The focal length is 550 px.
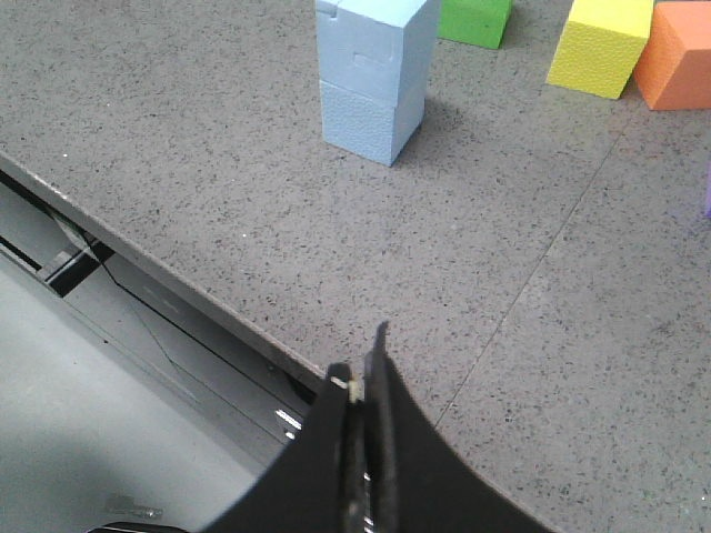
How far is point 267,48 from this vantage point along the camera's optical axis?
1.638ft

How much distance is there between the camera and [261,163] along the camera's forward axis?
0.421 metres

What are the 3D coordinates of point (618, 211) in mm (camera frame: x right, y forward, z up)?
(191, 395, 30)

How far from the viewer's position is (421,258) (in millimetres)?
372

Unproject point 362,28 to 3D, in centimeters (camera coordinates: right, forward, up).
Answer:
(0.6, 33.5, 13.7)

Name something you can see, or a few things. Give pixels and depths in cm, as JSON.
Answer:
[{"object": "green cube", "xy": [477, 20], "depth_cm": 48.1}]

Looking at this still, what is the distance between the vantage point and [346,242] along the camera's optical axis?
37.9cm

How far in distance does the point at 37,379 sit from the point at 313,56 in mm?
1042

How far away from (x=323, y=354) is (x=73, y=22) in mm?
415

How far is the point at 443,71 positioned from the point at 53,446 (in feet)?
3.522

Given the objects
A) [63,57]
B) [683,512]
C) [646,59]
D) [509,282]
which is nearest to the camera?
[683,512]

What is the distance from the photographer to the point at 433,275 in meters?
0.365

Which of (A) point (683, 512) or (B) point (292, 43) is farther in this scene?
(B) point (292, 43)

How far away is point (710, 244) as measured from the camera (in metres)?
0.379

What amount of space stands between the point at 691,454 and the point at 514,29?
38.7 cm

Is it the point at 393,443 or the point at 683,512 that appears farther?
the point at 683,512

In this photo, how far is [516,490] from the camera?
0.290m

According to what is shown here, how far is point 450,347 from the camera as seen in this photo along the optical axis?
0.336 meters
